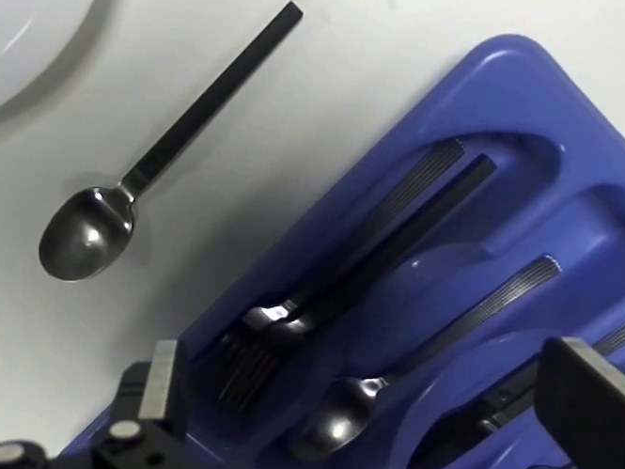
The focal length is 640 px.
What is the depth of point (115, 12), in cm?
31.7
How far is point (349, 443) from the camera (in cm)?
39.1
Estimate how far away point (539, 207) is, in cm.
29.5
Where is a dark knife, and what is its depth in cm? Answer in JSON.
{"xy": [446, 442], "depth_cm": 39.1}
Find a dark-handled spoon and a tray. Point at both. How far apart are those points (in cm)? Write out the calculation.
Dark-handled spoon: at (208, 107), depth ≈ 32.8 cm
Tray: at (494, 93), depth ≈ 27.1 cm
Difference across the image ≈ 12.3 cm
Depth difference = 32.8 - 27.1 = 5.7 cm
Distance = sqrt(difference across the image^2 + depth difference^2) = sqrt(12.3^2 + 5.7^2) = 13.6 cm
